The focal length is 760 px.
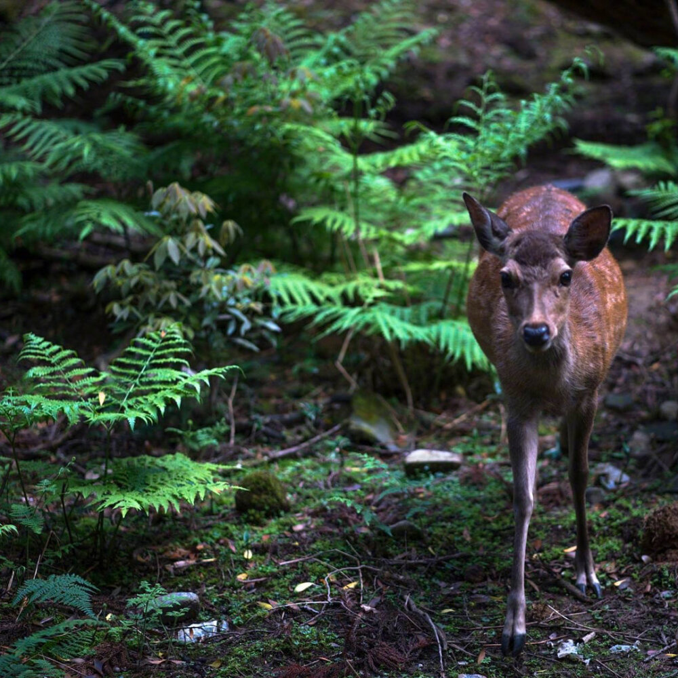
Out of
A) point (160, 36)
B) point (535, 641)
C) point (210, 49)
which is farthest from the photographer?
point (160, 36)

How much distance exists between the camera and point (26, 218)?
623cm

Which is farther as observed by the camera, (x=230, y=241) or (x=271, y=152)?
(x=271, y=152)

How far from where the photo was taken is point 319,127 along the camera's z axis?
21.7 ft

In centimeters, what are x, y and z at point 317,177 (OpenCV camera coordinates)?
(-18, -139, 652)

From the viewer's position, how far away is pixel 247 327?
207 inches

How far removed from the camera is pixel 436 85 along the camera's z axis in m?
10.3

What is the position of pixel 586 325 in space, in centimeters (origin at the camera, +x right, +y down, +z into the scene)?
(137, -8, 419)

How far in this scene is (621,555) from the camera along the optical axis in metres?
4.36

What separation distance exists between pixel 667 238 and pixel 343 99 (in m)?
3.07

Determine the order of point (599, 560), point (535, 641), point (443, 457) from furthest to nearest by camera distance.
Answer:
point (443, 457) → point (599, 560) → point (535, 641)

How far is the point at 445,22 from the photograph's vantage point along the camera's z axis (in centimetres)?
1144

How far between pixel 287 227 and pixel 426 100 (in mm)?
4257

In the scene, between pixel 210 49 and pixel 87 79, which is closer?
pixel 210 49

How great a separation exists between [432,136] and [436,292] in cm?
147

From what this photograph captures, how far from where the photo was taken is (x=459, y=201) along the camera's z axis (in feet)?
23.3

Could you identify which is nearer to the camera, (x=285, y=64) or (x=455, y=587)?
(x=455, y=587)

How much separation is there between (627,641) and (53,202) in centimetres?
556

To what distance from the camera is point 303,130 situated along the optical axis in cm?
607

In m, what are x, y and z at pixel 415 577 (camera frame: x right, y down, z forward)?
(0.43, 1.33, 4.21)

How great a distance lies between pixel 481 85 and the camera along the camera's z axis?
10.2m

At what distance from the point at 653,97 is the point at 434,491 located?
7591 millimetres

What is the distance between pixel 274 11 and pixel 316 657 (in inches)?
213
